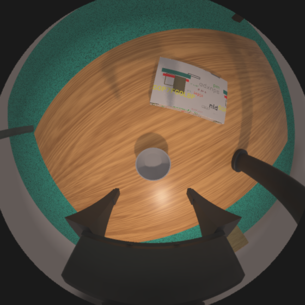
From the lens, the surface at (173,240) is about one hundred thirty-three centimetres away.
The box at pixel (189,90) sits twenty-one centimetres from the camera.
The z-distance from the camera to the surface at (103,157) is twenty-eight centimetres.
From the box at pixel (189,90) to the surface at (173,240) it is two hundred twelve centimetres.
